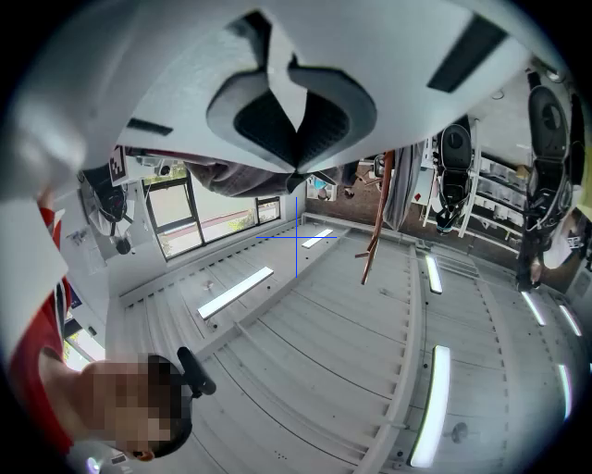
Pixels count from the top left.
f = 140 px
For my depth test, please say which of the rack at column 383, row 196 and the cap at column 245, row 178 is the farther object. The rack, by depth.
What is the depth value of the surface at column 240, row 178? The surface at column 240, row 178 sits about 0.17 m away.
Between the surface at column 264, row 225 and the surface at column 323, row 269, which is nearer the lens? The surface at column 323, row 269, I think.
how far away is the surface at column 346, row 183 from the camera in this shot 2.47 m from the camera.
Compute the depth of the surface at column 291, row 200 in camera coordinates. Roughly 4.77 m.
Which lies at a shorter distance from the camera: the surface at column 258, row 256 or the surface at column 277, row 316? The closer one is the surface at column 277, row 316.
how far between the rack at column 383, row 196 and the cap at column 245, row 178 About 0.62 m apart.
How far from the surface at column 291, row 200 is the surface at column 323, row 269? 2.88 m
